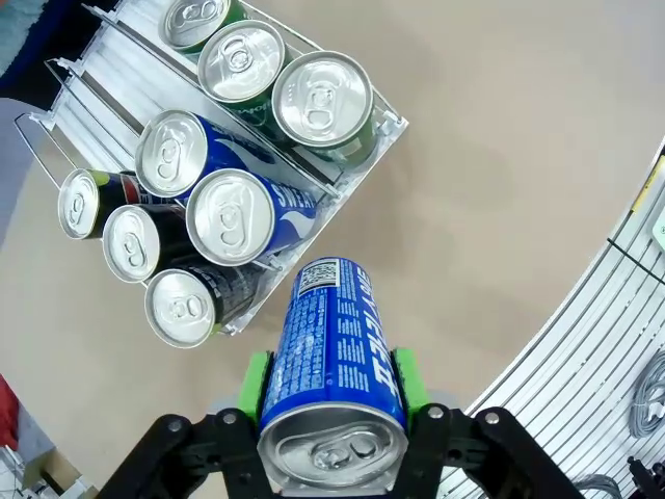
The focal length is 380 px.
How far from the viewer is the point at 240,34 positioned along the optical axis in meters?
0.181

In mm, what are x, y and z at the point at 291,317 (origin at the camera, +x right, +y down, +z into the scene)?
(-18, 28, 157)

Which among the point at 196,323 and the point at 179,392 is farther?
the point at 179,392

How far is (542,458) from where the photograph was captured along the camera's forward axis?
79mm

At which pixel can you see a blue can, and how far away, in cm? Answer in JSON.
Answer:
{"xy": [329, 370], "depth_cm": 11.0}

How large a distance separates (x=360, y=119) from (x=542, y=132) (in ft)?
0.701

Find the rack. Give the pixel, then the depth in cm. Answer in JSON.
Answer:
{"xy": [329, 210], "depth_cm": 32.2}

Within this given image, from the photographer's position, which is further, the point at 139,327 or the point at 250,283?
the point at 139,327

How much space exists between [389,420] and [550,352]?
0.455 m

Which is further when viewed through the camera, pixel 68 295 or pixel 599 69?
pixel 68 295

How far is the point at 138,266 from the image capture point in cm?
22.3

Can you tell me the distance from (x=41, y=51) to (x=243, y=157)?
13.03 inches

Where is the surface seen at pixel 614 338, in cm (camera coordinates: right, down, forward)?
(40.8, 12.5, 42.3)

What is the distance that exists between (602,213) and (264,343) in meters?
0.352

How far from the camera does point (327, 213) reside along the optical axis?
32.2 centimetres

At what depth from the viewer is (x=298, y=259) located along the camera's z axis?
33.5 cm

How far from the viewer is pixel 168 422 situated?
0.313ft

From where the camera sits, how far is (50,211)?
37.5cm

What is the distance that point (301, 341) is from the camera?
131 millimetres
